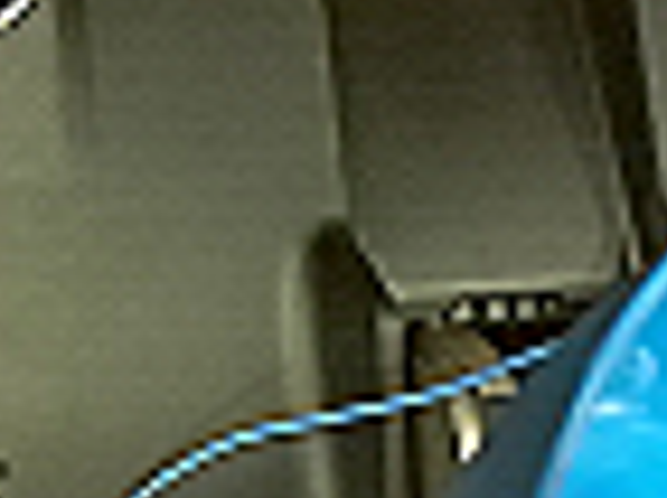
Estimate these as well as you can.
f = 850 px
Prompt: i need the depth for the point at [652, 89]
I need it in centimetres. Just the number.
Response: 52.5

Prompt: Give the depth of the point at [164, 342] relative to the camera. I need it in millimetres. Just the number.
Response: 397

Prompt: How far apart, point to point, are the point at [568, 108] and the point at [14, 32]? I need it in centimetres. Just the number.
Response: 31.9

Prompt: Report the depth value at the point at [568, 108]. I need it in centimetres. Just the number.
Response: 53.2

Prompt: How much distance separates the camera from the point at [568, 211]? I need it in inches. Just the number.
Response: 20.2

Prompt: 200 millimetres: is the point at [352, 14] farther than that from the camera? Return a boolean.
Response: true

